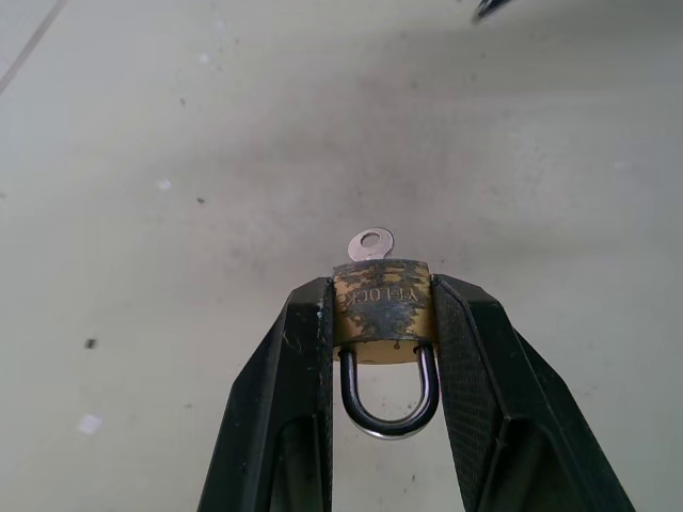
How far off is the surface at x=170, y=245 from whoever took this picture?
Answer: 0.148 meters.
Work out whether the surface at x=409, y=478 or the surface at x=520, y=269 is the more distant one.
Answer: The surface at x=520, y=269.
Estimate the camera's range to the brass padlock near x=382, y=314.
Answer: 0.092 meters.
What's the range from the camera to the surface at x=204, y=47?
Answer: 0.214 meters.
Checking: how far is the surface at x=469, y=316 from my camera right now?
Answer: 0.076 meters.
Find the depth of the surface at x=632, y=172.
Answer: 0.162 meters.
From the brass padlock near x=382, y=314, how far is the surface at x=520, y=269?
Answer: 0.068 meters.
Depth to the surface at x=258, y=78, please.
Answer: 0.199 meters.
